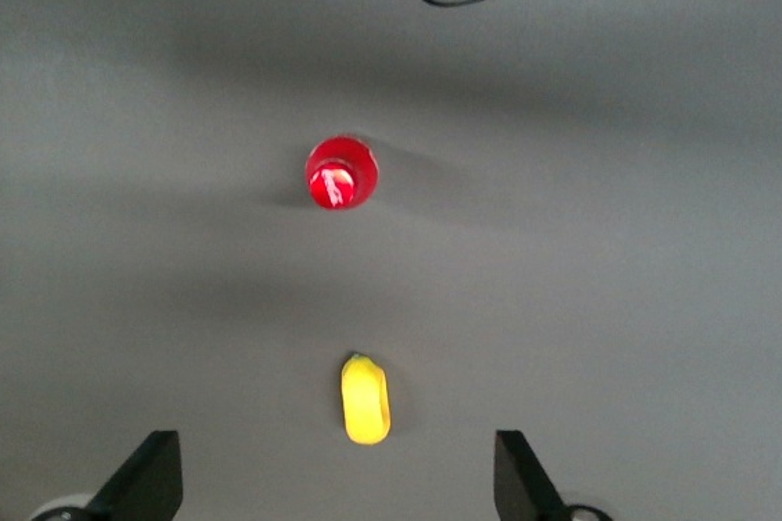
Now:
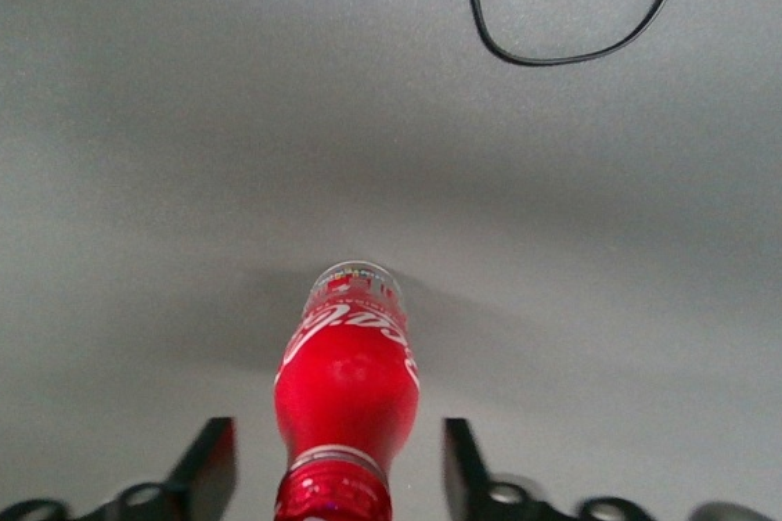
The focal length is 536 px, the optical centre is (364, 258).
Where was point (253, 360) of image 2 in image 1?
[289, 200]
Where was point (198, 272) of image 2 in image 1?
[253, 145]
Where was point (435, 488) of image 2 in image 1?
[405, 277]
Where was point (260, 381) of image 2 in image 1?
[294, 213]
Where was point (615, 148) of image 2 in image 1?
[500, 54]
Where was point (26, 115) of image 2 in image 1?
[147, 54]
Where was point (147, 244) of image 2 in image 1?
[222, 130]
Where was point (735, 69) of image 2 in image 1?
[569, 2]
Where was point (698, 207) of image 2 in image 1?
[553, 88]
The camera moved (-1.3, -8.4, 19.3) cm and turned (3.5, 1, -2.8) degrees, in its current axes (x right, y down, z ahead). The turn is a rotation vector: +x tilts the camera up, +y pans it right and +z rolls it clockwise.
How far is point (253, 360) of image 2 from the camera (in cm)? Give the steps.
Same point in image 1: (289, 200)
Lens distortion: small
With the camera's turn undone = (289, 200) rotated by (-3.5, -1, 2.8) degrees = (282, 229)
Disparity in y = 229 − 360 = -131 px
Pixels from centre = 229 − 258 = -29 px
Depth = (focal length × move down − pixels from centre × move ahead) / disparity = (536 × (-8.4) − (-29) × 19.3) / (-131) = (-4502.4 − (-559.7)) / (-131) = -3942.7 / (-131) = 30.1 cm
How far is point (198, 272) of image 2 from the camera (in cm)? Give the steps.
Same point in image 1: (253, 145)
Lens distortion: small
With the camera's turn undone = (253, 145) rotated by (-3.5, -1, 2.8) degrees = (249, 173)
Disparity in y = 173 − 272 = -99 px
Pixels from centre = 173 − 258 = -85 px
Depth = (focal length × move down − pixels from centre × move ahead) / disparity = (536 × (-8.4) − (-85) × 19.3) / (-99) = (-4502.4 − (-1640.5)) / (-99) = -2861.9 / (-99) = 28.9 cm
